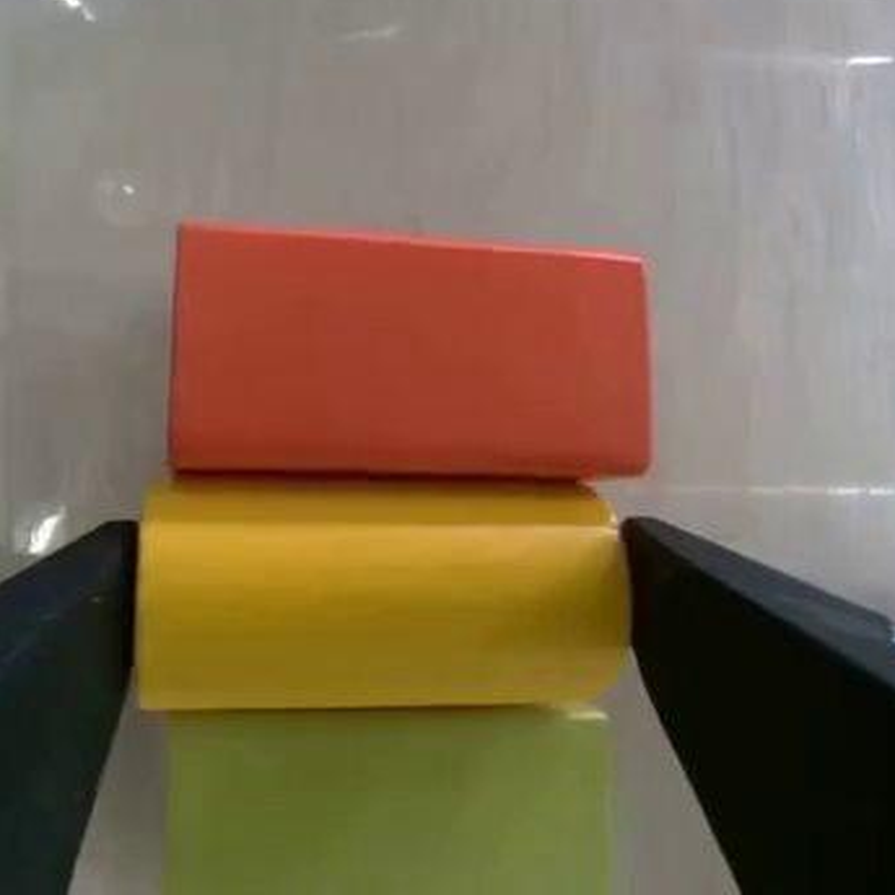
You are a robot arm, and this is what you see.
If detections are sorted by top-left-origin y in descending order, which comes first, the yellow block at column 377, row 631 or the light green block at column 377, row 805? The light green block
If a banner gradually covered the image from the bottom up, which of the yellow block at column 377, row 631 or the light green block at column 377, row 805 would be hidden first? The light green block
